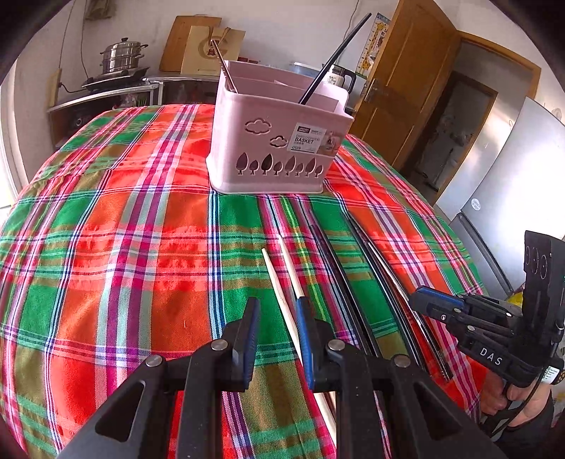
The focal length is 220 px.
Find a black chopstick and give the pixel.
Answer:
[328,63]

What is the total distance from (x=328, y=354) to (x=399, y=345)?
13.2 cm

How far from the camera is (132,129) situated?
0.29 metres

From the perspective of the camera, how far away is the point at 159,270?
14.6 cm

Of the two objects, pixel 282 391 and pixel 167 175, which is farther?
pixel 167 175

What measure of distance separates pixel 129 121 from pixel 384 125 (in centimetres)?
155.1

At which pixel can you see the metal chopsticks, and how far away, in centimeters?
(399, 282), 20.8 centimeters

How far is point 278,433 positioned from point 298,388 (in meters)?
0.03

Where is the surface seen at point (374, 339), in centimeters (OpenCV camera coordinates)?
(7.9, 7.7, 15.6)

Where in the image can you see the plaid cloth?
(106, 247)

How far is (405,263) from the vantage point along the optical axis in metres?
0.23

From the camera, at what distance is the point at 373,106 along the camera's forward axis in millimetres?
1101

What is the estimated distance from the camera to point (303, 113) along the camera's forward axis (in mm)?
184

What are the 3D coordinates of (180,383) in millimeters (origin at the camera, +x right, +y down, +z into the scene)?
(-35, 49, 60)

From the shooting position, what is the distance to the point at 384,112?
1.16 m

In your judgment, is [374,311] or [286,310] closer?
[286,310]

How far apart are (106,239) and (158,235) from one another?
51 mm

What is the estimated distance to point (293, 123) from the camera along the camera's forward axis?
191 millimetres

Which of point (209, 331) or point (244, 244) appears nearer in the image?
point (209, 331)

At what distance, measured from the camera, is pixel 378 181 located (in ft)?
1.25
